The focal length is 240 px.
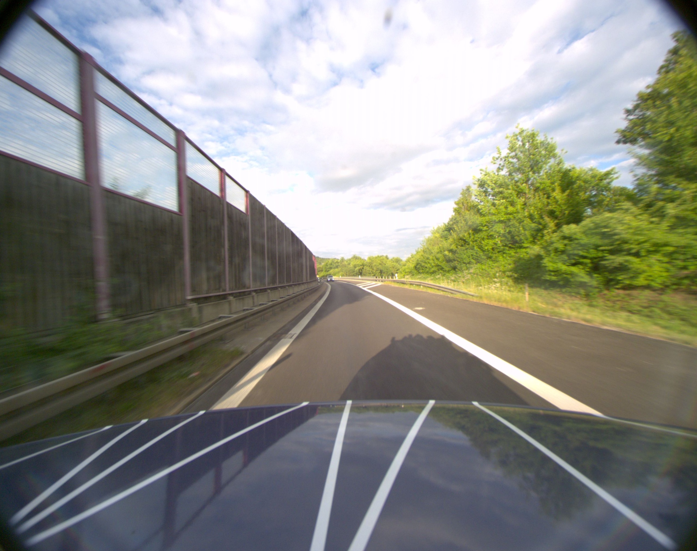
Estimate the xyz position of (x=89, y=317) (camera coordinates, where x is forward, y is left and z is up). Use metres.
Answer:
(3.71, 3.94, -0.59)

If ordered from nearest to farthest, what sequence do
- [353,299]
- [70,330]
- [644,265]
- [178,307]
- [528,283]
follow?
[70,330]
[178,307]
[644,265]
[528,283]
[353,299]

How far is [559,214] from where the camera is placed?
46.0 ft

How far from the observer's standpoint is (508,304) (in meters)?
9.84

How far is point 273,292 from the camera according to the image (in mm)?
12953

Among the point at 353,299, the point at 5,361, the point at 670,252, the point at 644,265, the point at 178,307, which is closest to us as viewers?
the point at 5,361

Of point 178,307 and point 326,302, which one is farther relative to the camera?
point 326,302

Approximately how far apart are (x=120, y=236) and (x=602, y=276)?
1477 centimetres

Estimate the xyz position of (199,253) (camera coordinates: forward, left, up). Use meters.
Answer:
(6.45, 3.95, 0.65)

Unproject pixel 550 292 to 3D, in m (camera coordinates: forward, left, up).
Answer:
(11.40, -9.36, -0.65)

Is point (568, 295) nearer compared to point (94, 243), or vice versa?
point (94, 243)

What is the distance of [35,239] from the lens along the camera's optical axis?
3087 mm

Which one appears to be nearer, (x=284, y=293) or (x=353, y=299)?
(x=284, y=293)

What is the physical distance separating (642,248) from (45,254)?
1418 cm

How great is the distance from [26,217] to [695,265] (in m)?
15.2

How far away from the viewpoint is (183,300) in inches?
228

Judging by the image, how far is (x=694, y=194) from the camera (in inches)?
342

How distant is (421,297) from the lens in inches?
620

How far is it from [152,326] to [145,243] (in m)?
1.61

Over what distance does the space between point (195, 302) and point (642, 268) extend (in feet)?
44.1

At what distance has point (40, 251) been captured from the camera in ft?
10.3

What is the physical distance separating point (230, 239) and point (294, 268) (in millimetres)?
10597

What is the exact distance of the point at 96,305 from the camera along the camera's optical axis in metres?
3.83
